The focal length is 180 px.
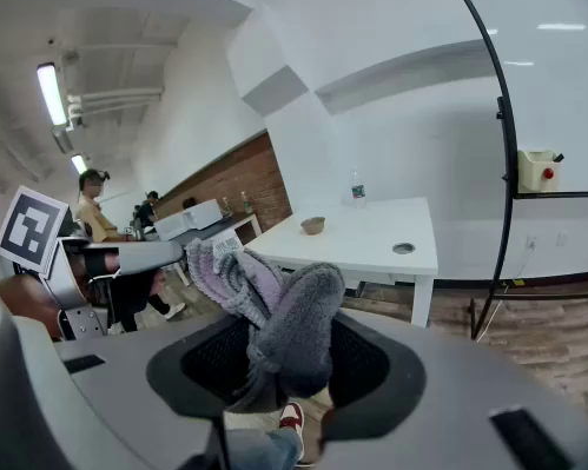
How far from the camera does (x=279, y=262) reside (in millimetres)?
656

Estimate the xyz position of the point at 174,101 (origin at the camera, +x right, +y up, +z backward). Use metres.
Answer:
(-1.461, 1.613, -1.575)

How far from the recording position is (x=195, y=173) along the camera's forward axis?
1986mm

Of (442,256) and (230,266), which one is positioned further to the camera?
(442,256)

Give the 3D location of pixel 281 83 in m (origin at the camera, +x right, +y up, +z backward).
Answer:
(-0.065, 0.835, -0.781)

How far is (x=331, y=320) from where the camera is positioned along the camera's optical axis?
0.300 ft

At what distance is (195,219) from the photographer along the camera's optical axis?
63.41 inches

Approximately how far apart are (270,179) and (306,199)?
19.81 inches

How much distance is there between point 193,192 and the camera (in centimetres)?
238.3

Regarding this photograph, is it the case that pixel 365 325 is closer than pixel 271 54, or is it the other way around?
pixel 365 325

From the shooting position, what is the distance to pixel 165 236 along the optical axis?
179.8cm

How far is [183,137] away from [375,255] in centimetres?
238.7

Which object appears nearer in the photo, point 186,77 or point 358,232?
point 358,232

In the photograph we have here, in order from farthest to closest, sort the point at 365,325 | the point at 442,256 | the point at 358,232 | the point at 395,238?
1. the point at 442,256
2. the point at 358,232
3. the point at 395,238
4. the point at 365,325

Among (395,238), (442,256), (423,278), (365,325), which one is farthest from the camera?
(442,256)

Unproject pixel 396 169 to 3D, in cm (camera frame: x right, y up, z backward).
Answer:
(60.9, 37.9, -92.9)

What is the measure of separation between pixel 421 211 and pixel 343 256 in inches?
15.71

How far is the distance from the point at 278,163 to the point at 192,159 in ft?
4.45

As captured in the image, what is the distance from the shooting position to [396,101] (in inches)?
29.54

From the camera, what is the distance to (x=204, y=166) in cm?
176.9

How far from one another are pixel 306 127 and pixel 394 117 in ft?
1.66

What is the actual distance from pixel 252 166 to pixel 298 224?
0.93 m

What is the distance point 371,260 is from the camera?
45.6 cm
